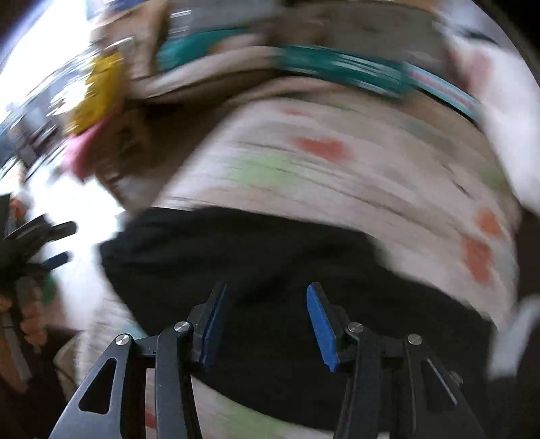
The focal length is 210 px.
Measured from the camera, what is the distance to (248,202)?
0.841ft

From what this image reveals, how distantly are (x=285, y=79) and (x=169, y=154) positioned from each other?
68.6 cm

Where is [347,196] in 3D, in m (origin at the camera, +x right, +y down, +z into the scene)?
(0.107, -0.048, 0.259)

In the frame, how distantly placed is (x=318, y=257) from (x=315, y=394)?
13.9 cm

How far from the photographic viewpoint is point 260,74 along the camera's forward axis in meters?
0.394

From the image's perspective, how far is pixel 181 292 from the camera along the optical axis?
199 millimetres

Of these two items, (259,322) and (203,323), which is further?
(259,322)

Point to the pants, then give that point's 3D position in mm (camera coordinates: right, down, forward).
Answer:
(270, 250), at (3, 18, 217)

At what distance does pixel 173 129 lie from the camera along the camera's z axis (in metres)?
0.965

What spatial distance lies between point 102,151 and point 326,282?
2.681 feet

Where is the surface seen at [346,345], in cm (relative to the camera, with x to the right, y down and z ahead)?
(3.0, 4.2, 6.6)

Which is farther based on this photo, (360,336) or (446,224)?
(446,224)

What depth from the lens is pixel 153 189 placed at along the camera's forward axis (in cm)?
75.2

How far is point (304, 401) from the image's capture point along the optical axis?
0.145 metres

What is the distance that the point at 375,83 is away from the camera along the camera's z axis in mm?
304

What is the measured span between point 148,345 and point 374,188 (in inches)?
11.46

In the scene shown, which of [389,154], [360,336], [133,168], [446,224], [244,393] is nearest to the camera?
[360,336]

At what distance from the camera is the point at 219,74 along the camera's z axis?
14.87 inches
